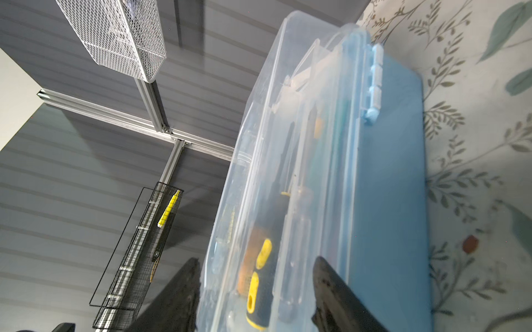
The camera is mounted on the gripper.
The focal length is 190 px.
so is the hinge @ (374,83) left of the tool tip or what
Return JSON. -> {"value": false}
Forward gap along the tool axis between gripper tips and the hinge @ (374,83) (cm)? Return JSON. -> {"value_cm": 7.7}
